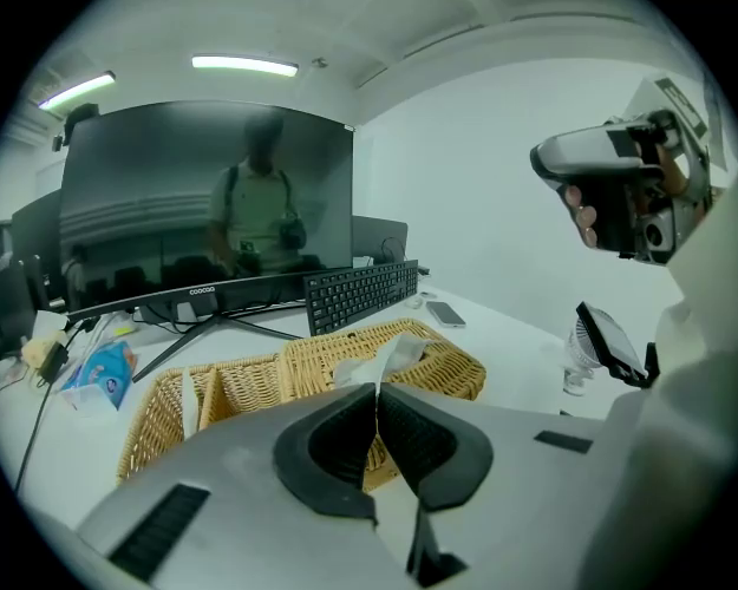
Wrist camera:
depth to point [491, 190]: 71 centimetres
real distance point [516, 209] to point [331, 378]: 98 centimetres
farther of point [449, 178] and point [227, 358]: Point [449, 178]
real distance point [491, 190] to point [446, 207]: 28 centimetres
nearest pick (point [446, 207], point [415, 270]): Point [415, 270]
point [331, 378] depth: 14 centimetres
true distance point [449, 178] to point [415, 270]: 75 centimetres
